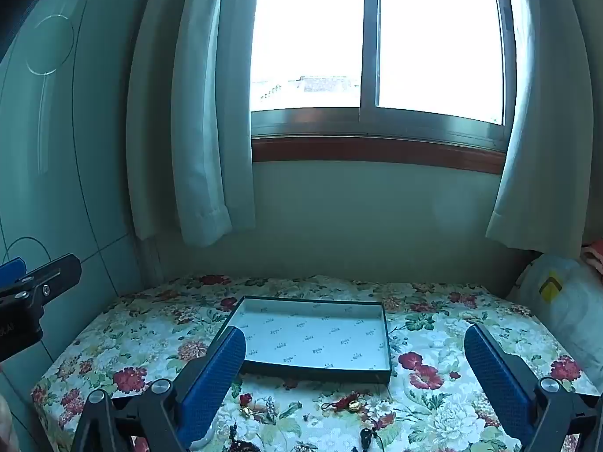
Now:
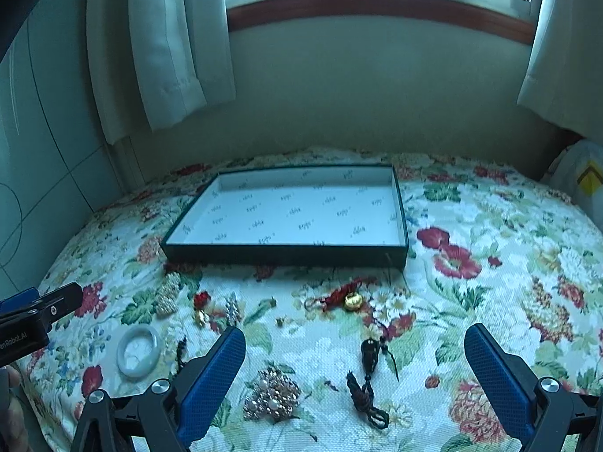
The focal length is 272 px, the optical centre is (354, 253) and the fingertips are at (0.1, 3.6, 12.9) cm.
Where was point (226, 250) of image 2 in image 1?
[260, 365]
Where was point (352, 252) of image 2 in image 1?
[352, 373]
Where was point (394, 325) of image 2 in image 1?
[381, 420]
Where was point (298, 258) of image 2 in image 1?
[315, 376]
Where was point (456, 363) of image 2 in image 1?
[422, 442]
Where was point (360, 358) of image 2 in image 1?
[360, 440]
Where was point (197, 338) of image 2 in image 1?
[244, 425]
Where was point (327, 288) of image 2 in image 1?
[336, 397]
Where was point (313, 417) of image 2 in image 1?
out of view
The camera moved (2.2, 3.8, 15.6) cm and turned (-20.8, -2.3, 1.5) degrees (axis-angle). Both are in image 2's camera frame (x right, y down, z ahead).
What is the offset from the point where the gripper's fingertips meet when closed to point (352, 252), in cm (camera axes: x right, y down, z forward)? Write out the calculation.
Match in image 1: (352, 373)
Lens distortion: too large to triangulate
Depth ≈ 29.5 cm
Right of the camera = (x - centre x) × depth / focal length = (352 - 354) × 29.5 / 272 = -0.2 cm
Down from the camera = (y - centre y) × depth / focal length = (252 - 253) × 29.5 / 272 = -0.1 cm
Offset = (right, down, depth) - fingertips = (-0.2, -0.1, 29.5) - (0.1, 3.6, 12.9) = (-0.3, -3.7, 16.6) cm
Between the fingers? no
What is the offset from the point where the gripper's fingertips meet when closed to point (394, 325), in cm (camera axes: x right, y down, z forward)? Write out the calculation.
Match in image 1: (381, 420)
Lens distortion: too large to triangulate
Depth ≈ 25.7 cm
Right of the camera ≈ 3.9 cm
Down from the camera ≈ 7.0 cm
Offset = (right, down, depth) - fingertips = (3.9, 7.0, 25.7) - (0.1, 3.6, 12.9) = (3.8, 3.4, 12.8) cm
Between the fingers? no
